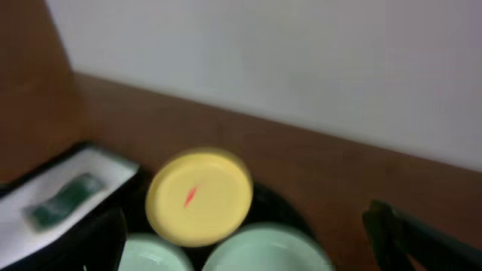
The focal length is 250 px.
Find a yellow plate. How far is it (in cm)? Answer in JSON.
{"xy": [199, 196], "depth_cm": 44.7}
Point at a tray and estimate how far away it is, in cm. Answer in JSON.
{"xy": [275, 203], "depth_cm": 45.2}
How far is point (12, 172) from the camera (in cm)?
51.3
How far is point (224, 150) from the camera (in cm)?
57.3
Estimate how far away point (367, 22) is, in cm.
48.3
